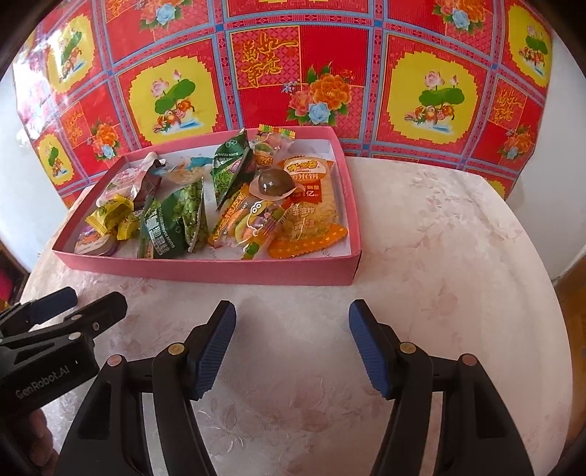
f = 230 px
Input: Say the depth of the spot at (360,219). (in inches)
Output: It's about 6.6 in away.
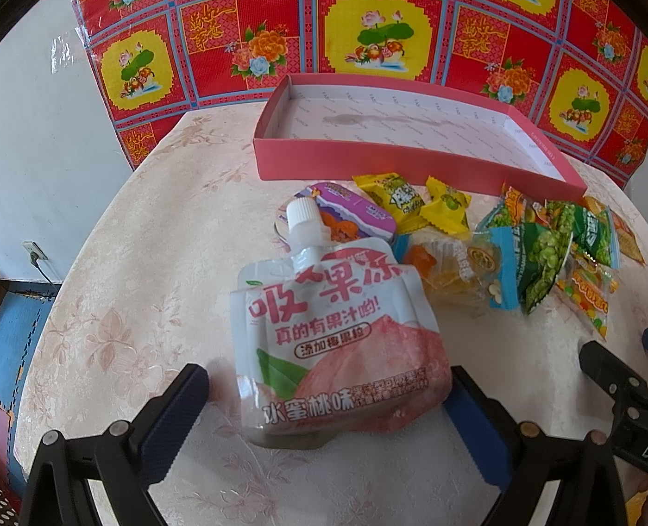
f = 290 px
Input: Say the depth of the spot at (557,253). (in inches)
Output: It's about 4.6 in away.
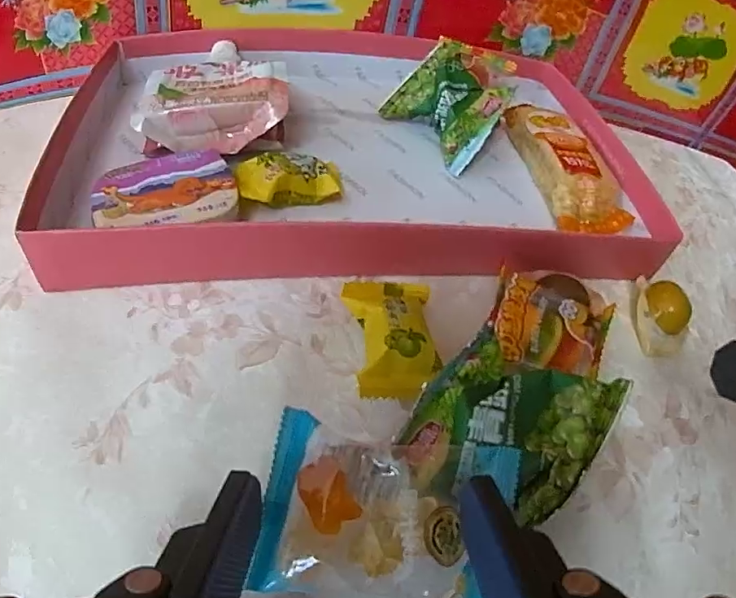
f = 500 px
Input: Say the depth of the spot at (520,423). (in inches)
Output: It's about 5.2 in away.
